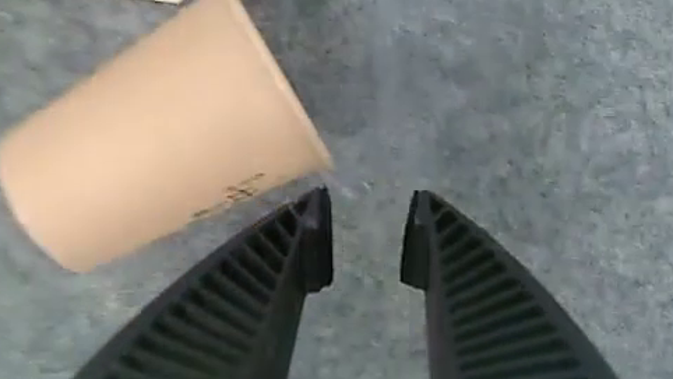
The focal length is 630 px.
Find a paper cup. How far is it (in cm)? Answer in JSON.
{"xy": [191, 125], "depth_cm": 18.3}
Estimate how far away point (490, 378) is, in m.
0.086
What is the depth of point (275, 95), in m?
0.181
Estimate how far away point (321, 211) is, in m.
0.126
